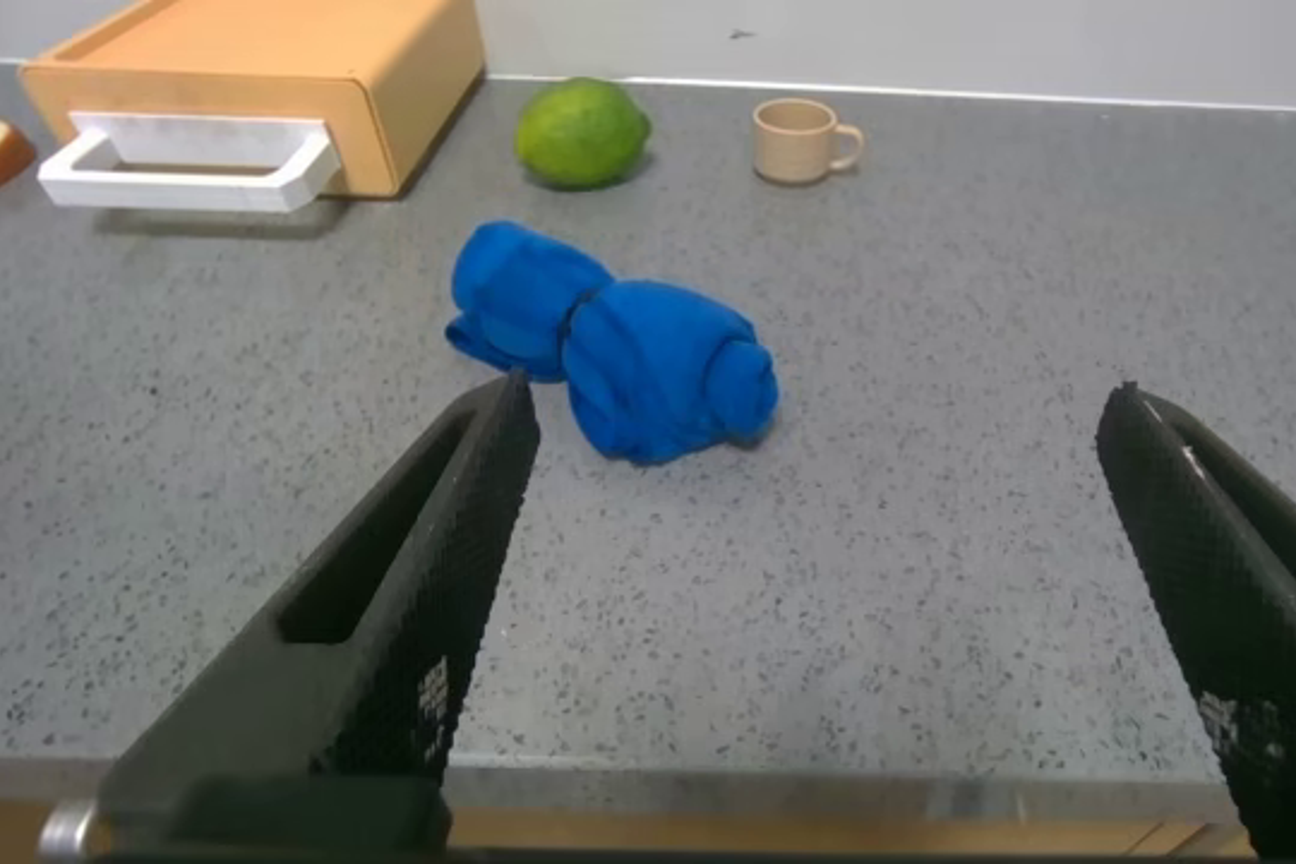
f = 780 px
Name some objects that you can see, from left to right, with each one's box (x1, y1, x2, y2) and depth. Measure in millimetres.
wooden box: [22, 0, 482, 197], 462 mm
blue cloth: [446, 221, 778, 463], 325 mm
green lime: [516, 79, 650, 187], 477 mm
beige cup: [754, 98, 864, 185], 503 mm

